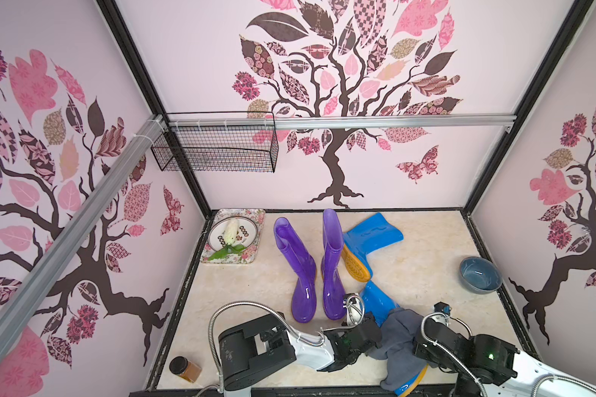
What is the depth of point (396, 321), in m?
0.807
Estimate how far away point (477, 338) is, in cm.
55.5
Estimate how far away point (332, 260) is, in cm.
82.0
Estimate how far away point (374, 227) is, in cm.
114.4
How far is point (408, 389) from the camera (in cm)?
70.8
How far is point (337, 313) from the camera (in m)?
0.880
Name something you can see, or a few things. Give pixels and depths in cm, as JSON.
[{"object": "grey-blue bowl", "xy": [478, 275], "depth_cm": 100.8}]
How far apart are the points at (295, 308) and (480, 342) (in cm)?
54.5
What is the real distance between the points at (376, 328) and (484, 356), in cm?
24.2
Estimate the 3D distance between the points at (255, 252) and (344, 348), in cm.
55.9
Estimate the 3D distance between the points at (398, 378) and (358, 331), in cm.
18.5
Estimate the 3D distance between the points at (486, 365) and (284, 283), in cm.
67.0
